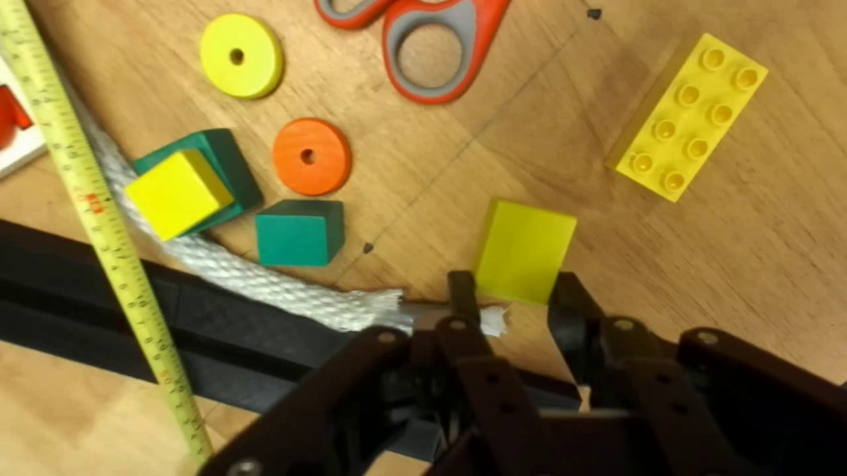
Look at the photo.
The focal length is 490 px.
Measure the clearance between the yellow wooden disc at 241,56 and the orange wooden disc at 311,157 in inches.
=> 0.7
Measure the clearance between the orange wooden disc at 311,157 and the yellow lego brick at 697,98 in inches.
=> 4.7
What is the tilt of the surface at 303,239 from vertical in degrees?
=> 90
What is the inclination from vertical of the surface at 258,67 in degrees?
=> 90
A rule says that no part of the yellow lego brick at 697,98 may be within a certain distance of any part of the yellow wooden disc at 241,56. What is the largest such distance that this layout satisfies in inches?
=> 6.1
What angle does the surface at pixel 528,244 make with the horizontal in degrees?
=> 4
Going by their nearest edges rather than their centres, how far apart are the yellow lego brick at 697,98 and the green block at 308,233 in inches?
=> 5.0
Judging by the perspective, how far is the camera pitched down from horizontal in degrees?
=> 74
